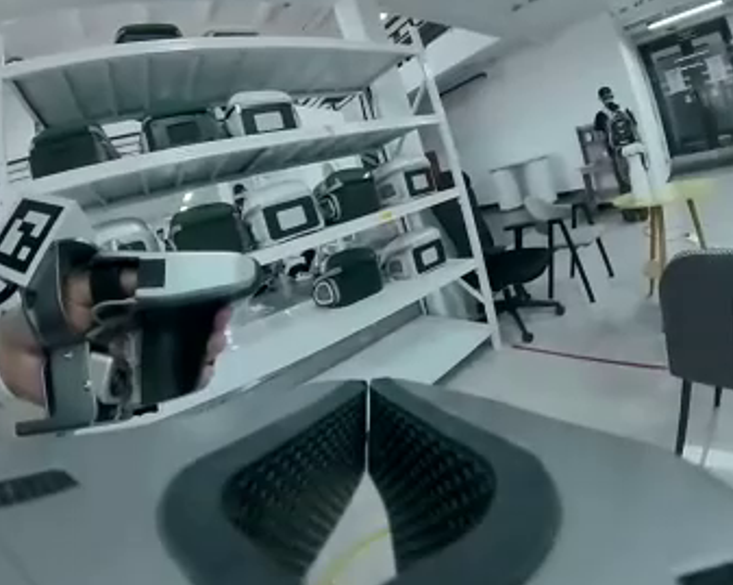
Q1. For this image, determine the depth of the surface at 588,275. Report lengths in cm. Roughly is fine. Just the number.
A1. 252

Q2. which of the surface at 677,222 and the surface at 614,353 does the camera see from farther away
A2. surface at 677,222

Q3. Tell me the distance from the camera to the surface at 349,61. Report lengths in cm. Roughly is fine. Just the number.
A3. 146

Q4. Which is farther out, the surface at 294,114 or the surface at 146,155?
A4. surface at 294,114

